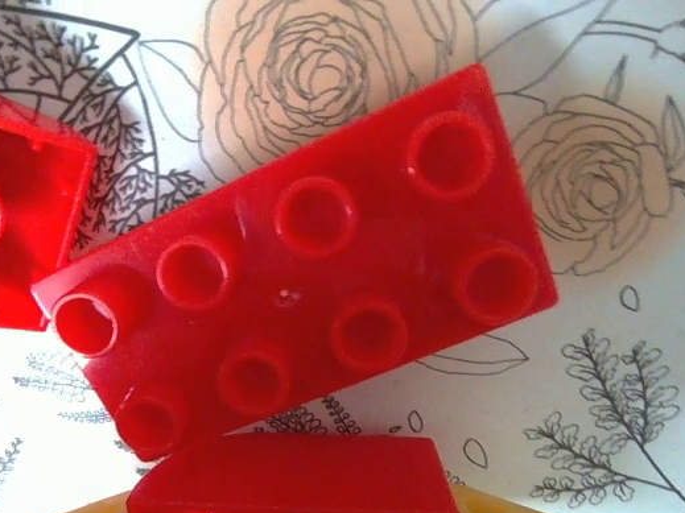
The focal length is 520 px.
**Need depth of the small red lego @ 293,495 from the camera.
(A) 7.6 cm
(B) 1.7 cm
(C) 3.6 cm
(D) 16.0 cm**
A

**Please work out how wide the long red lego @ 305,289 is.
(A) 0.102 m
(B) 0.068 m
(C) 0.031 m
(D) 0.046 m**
C

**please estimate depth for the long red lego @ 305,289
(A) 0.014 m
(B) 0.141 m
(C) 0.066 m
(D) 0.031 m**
C

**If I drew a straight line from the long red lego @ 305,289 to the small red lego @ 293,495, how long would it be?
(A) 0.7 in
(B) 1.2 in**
B

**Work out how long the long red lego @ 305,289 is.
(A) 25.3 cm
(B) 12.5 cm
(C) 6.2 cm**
C

